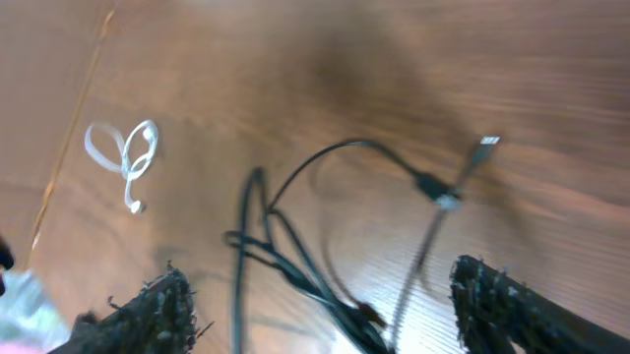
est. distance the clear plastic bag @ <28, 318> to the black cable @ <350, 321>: 37 inches.
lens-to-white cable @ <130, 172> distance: 23 inches.
